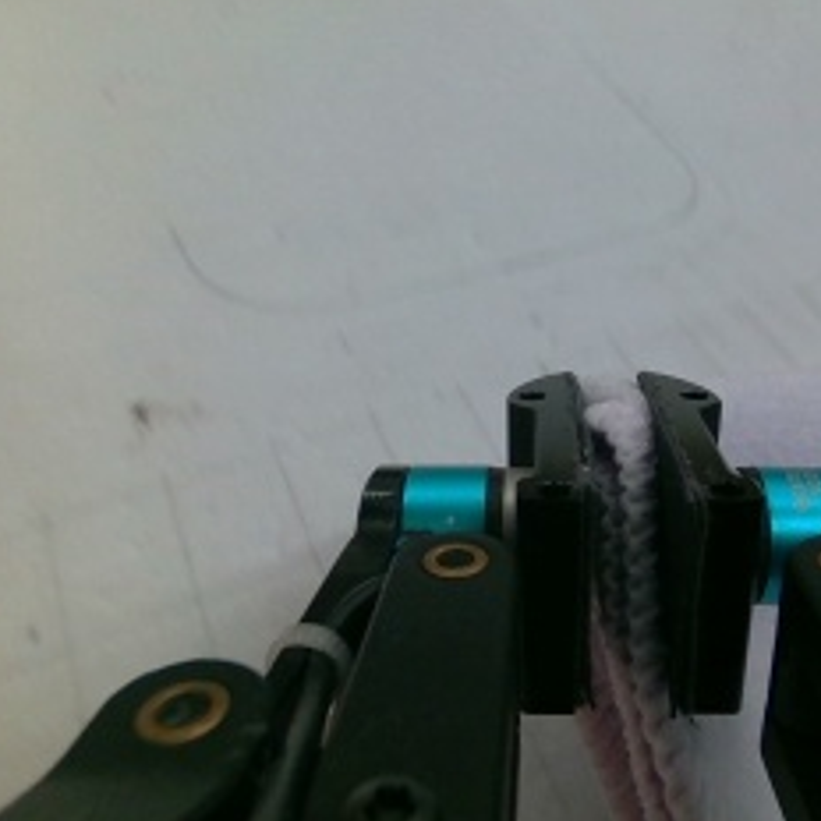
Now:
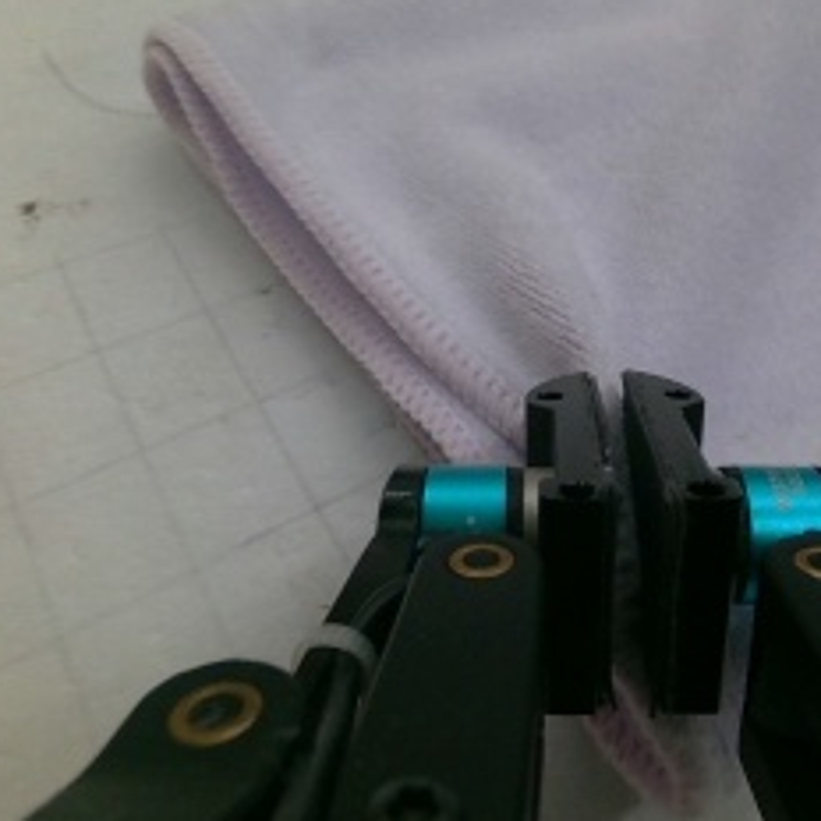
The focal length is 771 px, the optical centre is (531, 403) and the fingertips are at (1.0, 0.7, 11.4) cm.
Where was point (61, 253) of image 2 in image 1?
[169, 468]
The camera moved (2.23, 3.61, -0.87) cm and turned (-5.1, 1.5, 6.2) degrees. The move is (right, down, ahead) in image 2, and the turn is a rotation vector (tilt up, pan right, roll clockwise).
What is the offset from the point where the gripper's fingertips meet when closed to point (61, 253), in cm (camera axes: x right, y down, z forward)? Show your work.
In image 1: (169, 468)
Lens distortion: small
Corrected for the turn = (169, 468) rotated by (5.1, -1.5, -6.2) degrees = (152, 440)
Disparity in y = 440 − 253 = 187 px
Pixels from centre = 440 − 403 = 37 px
Depth = (focal length × move down − pixels from centre × move ahead) ÷ disparity = (771 × 3.61 − 37 × (-0.87)) ÷ 187 = (2783.31 − (-32.19)) ÷ 187 = 2815.5 ÷ 187 = 15.1 cm
Right of the camera = (x − centre x) × depth ÷ focal length = (61 − 531) × 15.1 ÷ 771 = -9.2 cm
Down from the camera = (y − centre y) × depth ÷ focal length = (253 − 403) × 15.1 ÷ 771 = -2.9 cm
From the fingertips = (right, down, depth) − fingertips = (-9.2, -2.9, 15.1) − (1.0, 0.7, 11.4) = (-10.2, -3.6, 3.7) cm
Between the fingers? no
